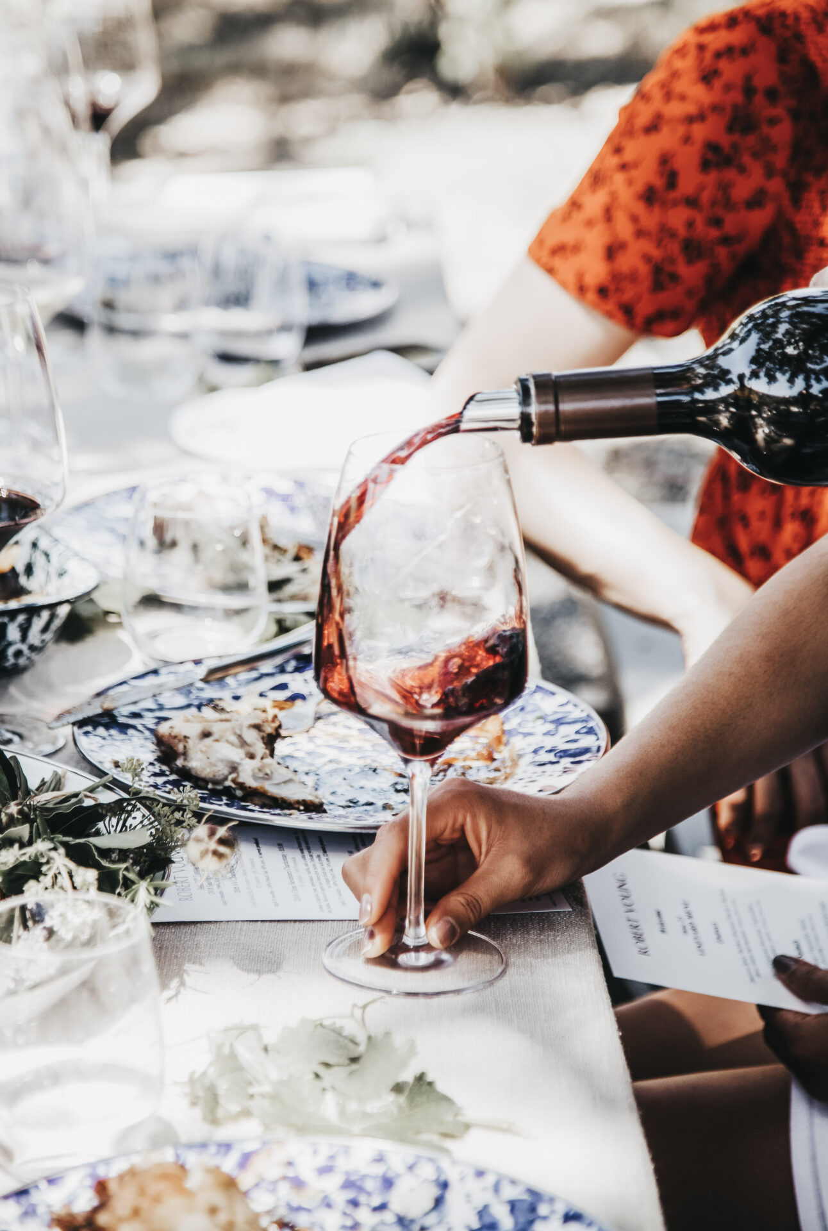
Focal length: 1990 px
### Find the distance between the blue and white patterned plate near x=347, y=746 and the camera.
Roughly 987 mm.

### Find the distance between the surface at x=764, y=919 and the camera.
Roughly 963 mm.

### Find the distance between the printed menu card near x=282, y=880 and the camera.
Roughly 885 mm.

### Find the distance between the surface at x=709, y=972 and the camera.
Roughly 913 mm.

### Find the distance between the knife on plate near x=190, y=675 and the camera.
Roughly 1024 mm.

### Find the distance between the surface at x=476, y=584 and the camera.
Roughly 829 mm.

